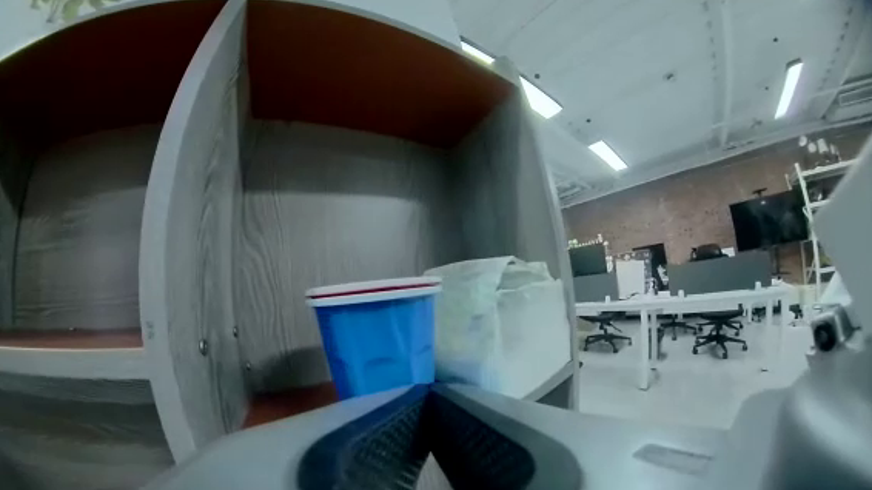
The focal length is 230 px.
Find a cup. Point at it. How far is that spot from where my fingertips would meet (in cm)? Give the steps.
Where the fingertips would meet: at (436, 382), depth ≈ 11.0 cm
Cup: at (373, 335), depth ≈ 10.2 cm
Forward = object depth - fingertip depth = 10.2 - 11.0 = -0.8 cm
Right of the fingertips ≈ -2.9 cm
Down from the fingertips ≈ -2.7 cm
Straight-line distance = √(forward² + right² + down²) = √((-0.8)² + (-2.9)² + (-2.7)²) = 4.0 cm
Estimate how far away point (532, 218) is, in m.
0.204
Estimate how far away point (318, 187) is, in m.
0.217
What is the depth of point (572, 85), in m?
1.742
